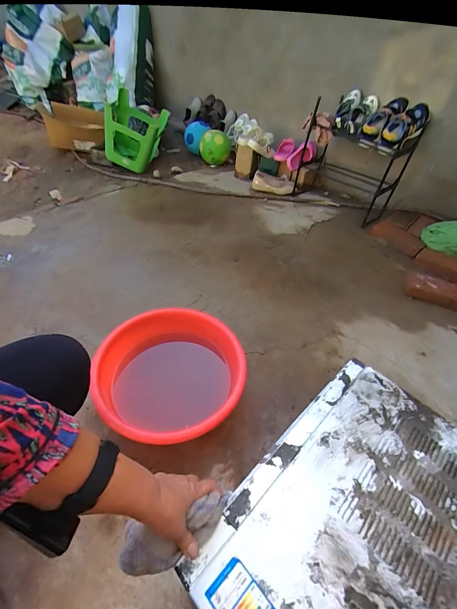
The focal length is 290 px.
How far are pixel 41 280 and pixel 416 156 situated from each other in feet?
5.483

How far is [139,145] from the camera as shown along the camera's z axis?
161.9cm

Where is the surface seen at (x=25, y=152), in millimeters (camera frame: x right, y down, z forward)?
(-1126, -844, 1583)

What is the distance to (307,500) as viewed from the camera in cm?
39.1

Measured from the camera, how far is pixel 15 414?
0.736ft

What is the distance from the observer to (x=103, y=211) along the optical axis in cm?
139.8

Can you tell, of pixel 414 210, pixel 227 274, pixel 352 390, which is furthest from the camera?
pixel 414 210

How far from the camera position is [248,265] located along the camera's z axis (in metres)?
1.133

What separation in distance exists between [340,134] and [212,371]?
1.395m

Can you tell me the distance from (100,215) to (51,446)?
4.378 feet

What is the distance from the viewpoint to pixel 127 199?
56.03 inches

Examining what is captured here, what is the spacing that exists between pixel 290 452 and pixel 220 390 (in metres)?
0.407

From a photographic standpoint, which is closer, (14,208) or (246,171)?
(14,208)

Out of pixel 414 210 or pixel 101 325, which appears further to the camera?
pixel 414 210

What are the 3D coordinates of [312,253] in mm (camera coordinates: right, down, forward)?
(364, -220, 1241)

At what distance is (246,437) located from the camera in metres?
0.708

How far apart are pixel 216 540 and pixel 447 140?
168.9cm

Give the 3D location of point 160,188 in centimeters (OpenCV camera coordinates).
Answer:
(-35.2, -59.8, 147.4)

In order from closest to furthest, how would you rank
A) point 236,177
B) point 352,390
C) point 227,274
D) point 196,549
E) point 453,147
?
point 196,549 → point 352,390 → point 227,274 → point 453,147 → point 236,177

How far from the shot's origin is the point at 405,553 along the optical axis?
358mm

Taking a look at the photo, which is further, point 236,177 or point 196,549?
point 236,177

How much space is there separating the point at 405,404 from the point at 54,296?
0.950 metres

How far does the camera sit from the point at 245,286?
106.4 cm
